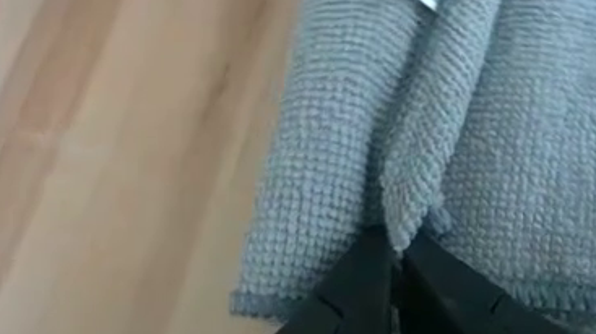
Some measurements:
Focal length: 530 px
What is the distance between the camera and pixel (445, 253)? It's 0.09 metres away.
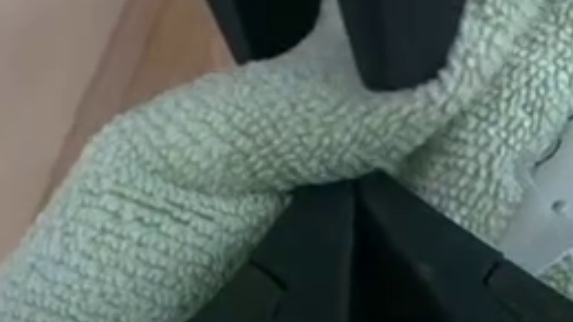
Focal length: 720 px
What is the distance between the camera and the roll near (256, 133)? It's 0.09 metres away.
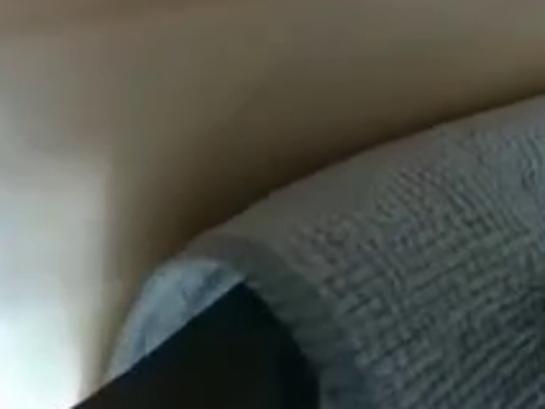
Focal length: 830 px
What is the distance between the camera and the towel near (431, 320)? It's 0.09 metres away.
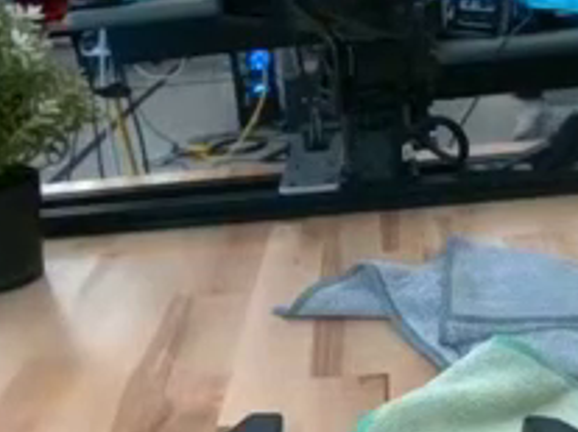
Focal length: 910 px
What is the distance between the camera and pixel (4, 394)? It's 0.49 metres away.
